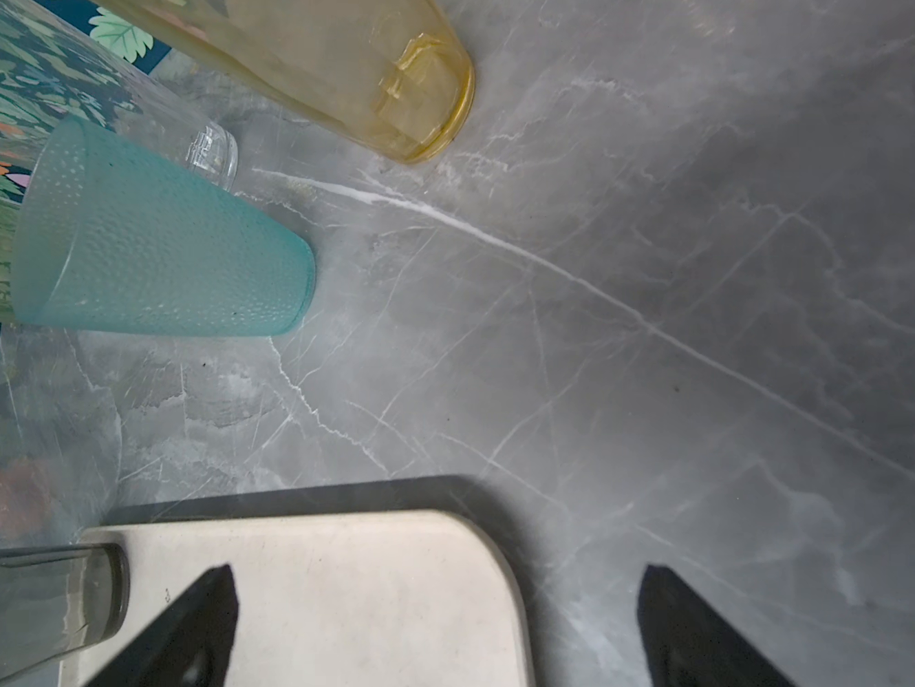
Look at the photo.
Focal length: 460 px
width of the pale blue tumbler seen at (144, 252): 7.0 centimeters
